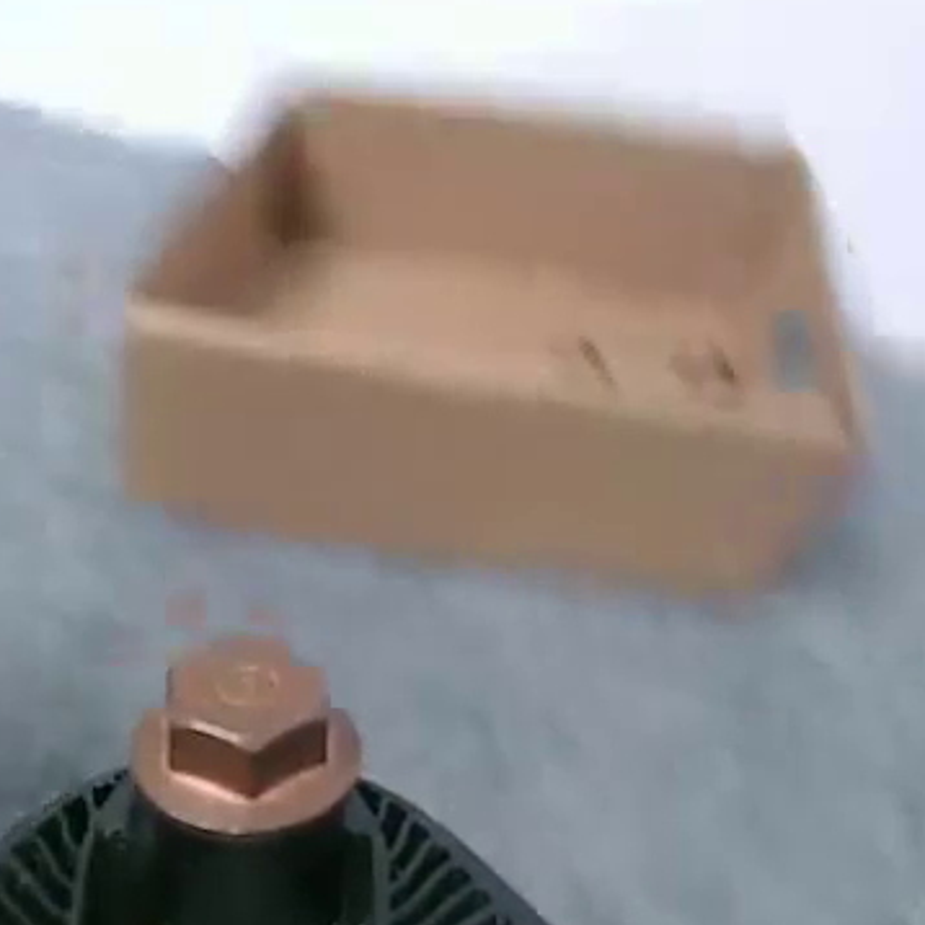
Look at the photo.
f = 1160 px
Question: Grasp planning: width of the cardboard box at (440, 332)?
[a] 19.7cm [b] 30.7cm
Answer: [a]

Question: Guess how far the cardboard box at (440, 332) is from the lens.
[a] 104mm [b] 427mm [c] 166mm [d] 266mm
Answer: [b]

